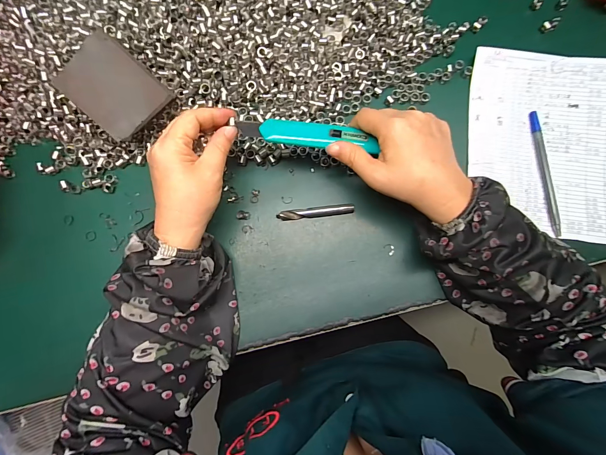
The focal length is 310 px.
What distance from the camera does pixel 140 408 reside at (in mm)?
255

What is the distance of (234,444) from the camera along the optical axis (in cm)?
26.7

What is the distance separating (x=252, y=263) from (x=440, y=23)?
1.171ft

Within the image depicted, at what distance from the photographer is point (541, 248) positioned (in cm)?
24.2

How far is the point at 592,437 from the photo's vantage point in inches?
7.18

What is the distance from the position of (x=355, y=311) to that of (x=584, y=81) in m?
0.369

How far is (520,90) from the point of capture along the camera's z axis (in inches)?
13.24

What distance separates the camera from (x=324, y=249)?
1.055 feet

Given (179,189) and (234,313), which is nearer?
(179,189)

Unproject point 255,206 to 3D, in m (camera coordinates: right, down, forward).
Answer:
(-0.049, -0.023, 0.330)

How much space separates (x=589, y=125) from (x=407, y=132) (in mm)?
260

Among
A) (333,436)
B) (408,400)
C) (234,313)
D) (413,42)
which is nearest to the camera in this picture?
(333,436)

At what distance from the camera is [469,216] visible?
0.242 m

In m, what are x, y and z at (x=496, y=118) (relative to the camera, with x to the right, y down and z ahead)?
(0.220, -0.124, 0.334)

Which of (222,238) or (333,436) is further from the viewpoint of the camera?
(222,238)

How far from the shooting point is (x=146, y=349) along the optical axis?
0.257 meters

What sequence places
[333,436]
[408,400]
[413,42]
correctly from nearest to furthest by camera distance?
[333,436]
[408,400]
[413,42]

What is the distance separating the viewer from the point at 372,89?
339 mm

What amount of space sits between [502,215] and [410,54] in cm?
22.1

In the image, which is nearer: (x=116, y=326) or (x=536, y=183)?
(x=116, y=326)

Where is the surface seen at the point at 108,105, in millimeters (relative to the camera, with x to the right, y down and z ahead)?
(-184, -117, 298)

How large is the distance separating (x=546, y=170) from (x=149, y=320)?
16.23 inches

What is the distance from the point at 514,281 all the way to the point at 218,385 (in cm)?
48.6
